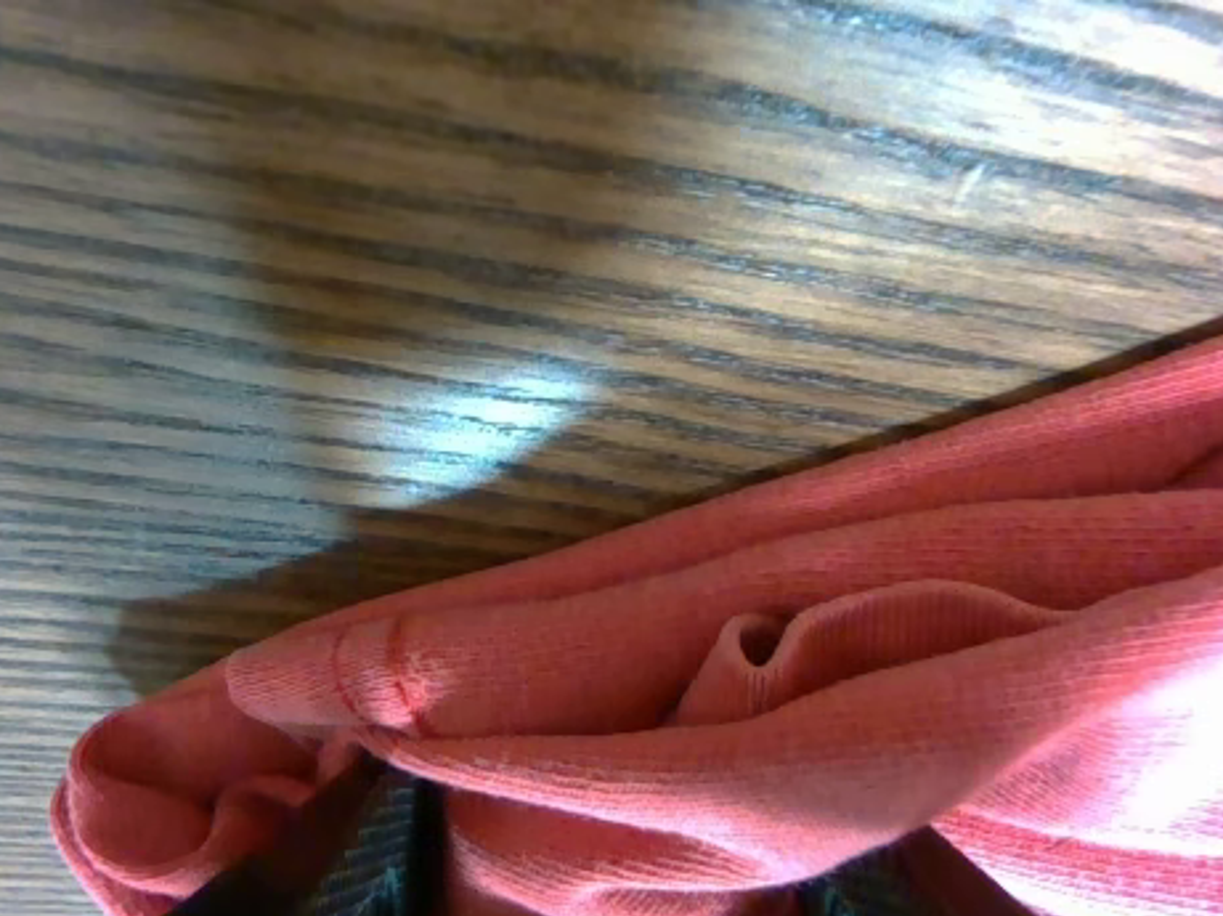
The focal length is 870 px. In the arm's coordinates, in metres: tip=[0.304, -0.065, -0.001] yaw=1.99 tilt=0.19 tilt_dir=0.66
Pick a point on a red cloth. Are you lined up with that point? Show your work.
Red cloth: at (1070, 633)
Spot straight below the gripper: (607, 785)
Gap right in the image ≈ 0.033 m
Gap up in the image ≈ 0.038 m
Image right, in the arm's axes = (cos(yaw), sin(yaw)) = (cos(1.99), sin(1.99)) = (-0.407, 0.913)
Image up, in the arm's axes = (-sin(yaw), cos(yaw)) = (-0.913, -0.407)
Move = gap right · image right + gap up · image up = 0.033 · (-0.407, 0.913) + 0.038 · (-0.913, -0.407) = (-0.048, 0.015) m
Target = tip + move = (0.304, -0.065) + (-0.048, 0.015) = (0.256, -0.050) m
Length of the move = √((-0.048)² + 0.015²) = 0.050 m
Lined up (within 0.02 m)? 0.050 ≥ 0.02, so no
